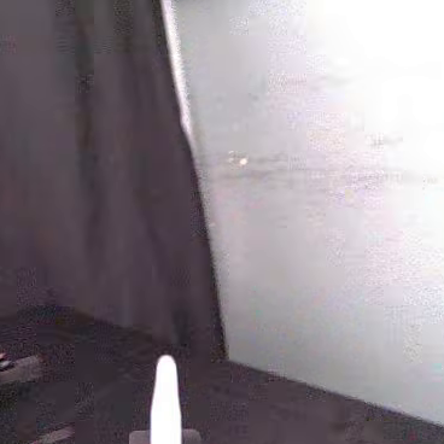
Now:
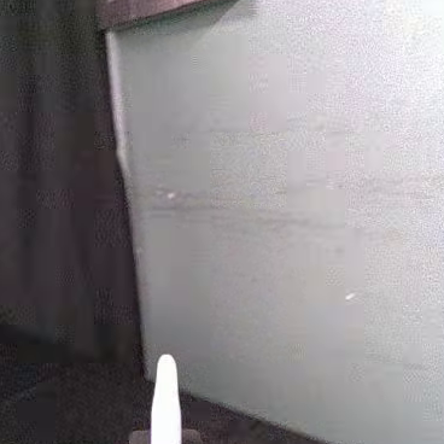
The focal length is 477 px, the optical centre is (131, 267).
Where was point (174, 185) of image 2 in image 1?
[246, 149]
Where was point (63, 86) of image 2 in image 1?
[118, 55]
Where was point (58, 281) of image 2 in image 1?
[129, 264]
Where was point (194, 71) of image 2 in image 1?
[262, 19]
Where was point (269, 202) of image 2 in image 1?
[359, 156]
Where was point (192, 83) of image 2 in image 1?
[260, 33]
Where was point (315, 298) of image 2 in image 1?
[420, 261]
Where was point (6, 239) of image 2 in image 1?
[72, 224]
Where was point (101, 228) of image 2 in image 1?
[170, 204]
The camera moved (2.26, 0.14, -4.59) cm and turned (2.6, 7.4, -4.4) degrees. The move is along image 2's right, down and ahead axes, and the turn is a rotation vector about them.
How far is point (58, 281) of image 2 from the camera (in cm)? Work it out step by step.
Match in image 1: (129, 264)
Lens distortion: small
Without the rotation = (129, 264) rotated by (-2.6, -7.4, 4.4) degrees = (66, 283)
Parallax in x = 66 - 58 = 8 px, too small to triangulate
Estimated depth ~ 91.6 cm
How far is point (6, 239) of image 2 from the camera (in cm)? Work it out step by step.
Match in image 1: (72, 224)
Lens distortion: small
Without the rotation = (72, 224) rotated by (-2.6, -7.4, 4.4) degrees = (11, 238)
Parallax in x = 11 - 6 = 5 px, too small to triangulate
Estimated depth ~ 86.2 cm
